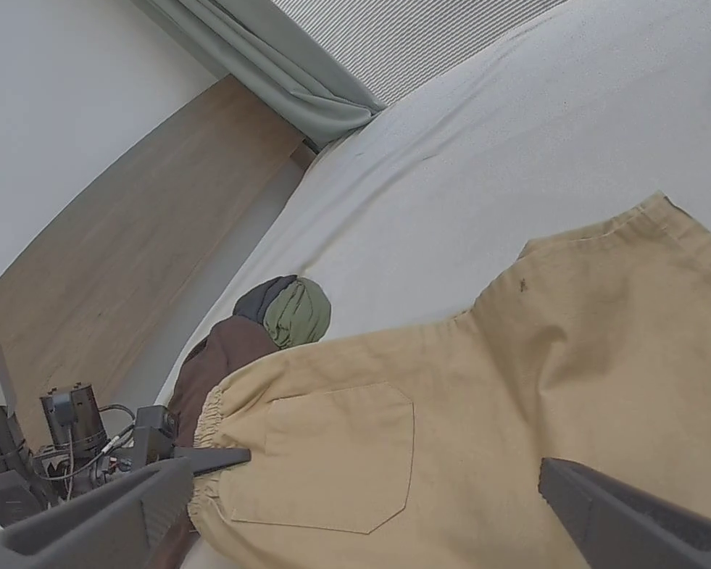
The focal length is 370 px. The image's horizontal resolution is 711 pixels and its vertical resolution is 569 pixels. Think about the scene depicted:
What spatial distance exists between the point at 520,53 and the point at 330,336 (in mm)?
725

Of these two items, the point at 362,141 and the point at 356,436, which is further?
the point at 362,141

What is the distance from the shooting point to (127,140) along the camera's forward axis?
1.002 meters

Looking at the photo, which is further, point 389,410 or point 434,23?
point 434,23

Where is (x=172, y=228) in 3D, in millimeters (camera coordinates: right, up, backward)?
(-525, 158, -1012)

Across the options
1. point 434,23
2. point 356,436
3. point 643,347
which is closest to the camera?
point 643,347

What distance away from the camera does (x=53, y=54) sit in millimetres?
876

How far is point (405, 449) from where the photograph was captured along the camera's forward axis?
0.237 metres

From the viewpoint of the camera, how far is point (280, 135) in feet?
4.419

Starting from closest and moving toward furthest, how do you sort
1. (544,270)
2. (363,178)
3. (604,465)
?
(604,465) → (544,270) → (363,178)

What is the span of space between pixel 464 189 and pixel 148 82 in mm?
1183

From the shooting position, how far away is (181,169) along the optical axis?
106.7 centimetres

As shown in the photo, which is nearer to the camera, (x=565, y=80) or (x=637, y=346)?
(x=637, y=346)

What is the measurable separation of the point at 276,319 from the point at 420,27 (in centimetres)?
105.3

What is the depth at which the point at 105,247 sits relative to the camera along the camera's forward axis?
2.880 feet

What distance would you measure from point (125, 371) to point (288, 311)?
1.938 ft

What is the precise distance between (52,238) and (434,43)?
4.097 feet

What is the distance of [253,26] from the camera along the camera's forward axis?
1.080 m

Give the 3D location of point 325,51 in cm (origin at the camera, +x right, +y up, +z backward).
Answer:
(-10.2, 77.8, -112.9)

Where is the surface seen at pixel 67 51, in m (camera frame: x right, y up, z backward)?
(-0.939, 0.749, -0.910)

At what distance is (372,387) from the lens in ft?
0.989

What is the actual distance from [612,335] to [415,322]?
0.643ft

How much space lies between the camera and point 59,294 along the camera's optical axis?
78.1 cm
